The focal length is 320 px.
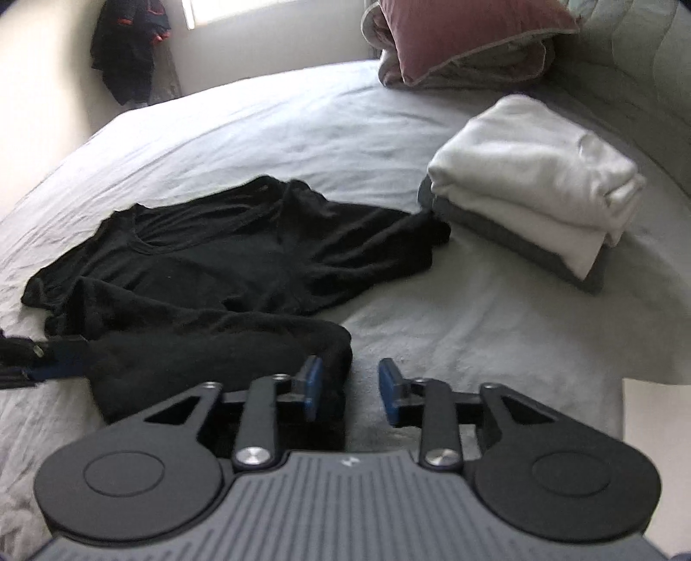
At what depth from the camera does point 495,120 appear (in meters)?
0.27

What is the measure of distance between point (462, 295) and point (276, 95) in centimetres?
87.0

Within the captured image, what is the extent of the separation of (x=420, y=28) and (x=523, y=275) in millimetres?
588

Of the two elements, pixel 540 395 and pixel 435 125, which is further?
pixel 435 125

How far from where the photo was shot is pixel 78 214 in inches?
18.10

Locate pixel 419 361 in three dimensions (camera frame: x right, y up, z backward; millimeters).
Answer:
(45, -48, -195)

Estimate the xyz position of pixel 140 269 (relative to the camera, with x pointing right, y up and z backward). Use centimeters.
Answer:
(-22.6, 1.8, -29.3)

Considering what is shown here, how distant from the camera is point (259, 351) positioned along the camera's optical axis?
0.16 metres

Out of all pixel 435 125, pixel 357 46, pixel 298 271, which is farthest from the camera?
pixel 357 46

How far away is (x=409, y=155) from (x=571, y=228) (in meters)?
0.26

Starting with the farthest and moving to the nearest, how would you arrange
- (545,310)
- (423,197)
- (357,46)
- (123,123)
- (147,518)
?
(357,46) > (123,123) > (423,197) > (545,310) > (147,518)

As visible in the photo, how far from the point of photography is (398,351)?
0.668 feet

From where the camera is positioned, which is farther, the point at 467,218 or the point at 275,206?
the point at 275,206

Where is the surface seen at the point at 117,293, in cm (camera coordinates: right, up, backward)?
(-19.5, -0.6, -21.9)

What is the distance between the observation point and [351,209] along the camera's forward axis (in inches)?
11.98

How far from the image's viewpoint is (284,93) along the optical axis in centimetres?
81.1

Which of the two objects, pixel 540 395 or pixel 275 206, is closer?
pixel 540 395

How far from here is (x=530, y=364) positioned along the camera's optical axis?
0.18 meters

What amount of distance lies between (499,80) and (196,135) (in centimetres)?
75.7

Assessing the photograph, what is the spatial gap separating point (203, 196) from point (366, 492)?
0.44 meters

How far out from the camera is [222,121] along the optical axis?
2.259 ft

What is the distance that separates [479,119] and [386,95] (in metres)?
0.46

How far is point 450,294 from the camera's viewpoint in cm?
23.2
